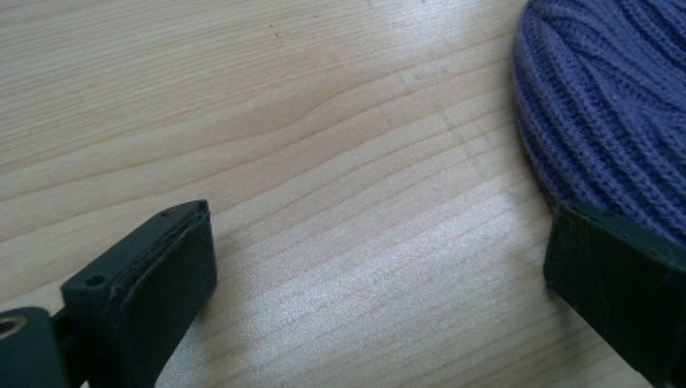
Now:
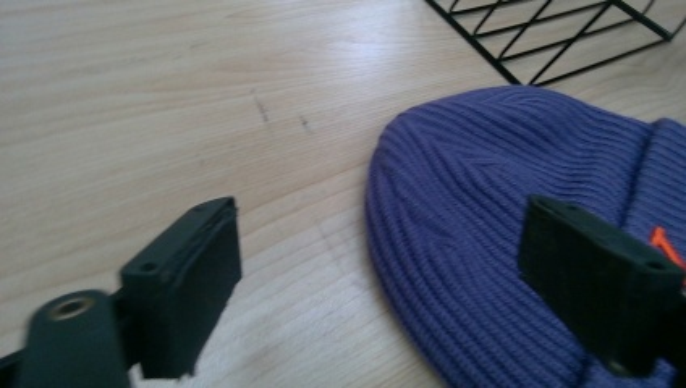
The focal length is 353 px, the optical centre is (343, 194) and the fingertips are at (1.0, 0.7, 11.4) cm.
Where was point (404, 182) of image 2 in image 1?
[591, 32]
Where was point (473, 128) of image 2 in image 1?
out of view
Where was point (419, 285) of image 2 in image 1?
[612, 193]
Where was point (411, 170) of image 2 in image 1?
[601, 17]
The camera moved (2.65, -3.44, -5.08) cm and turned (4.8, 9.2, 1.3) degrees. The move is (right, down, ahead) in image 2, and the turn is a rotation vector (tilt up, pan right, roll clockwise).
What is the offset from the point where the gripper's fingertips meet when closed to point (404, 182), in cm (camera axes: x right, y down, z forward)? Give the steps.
Match in image 1: (591, 32)
Lens distortion: small
With the camera's turn undone = (591, 32) rotated by (-4.8, -9.2, -1.3) degrees = (505, 75)
Parallax in y = 75 - 182 = -107 px
Pixels from centre = 75 - 194 = -119 px
Depth = (focal length × move down - pixels from centre × move ahead) / parallax = (353 × (-3.44) - (-119) × (-5.08)) / (-107) = (-1214.32 - 604.52) / (-107) = -1818.84 / (-107) = 17.0 cm
Right of the camera = (x - centre x) × depth / focal length = (404 - 343) × 17.0 / 353 = 2.9 cm
Down from the camera = (y - centre y) × depth / focal length = (182 - 194) × 17.0 / 353 = -0.6 cm
From the fingertips = (right, down, depth) - fingertips = (2.9, -0.6, 17.0) - (1.0, 0.7, 11.4) = (1.9, -1.3, 5.6) cm
Between the fingers? no
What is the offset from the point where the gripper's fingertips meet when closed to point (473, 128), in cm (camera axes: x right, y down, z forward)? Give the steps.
Match in image 1: out of view, so can't triangulate
Depth by eye ≈ 19.7 cm
Right of the camera = (x - centre x) × depth / focal length = (473 - 343) × 19.7 / 353 = 7.3 cm
Down from the camera = (y - centre y) × depth / focal length = (128 - 194) × 19.7 / 353 = -3.7 cm
From the fingertips = (right, down, depth) - fingertips = (7.3, -3.7, 19.7) - (1.0, 0.7, 11.4) = (6.3, -4.4, 8.3) cm
Between the fingers? no
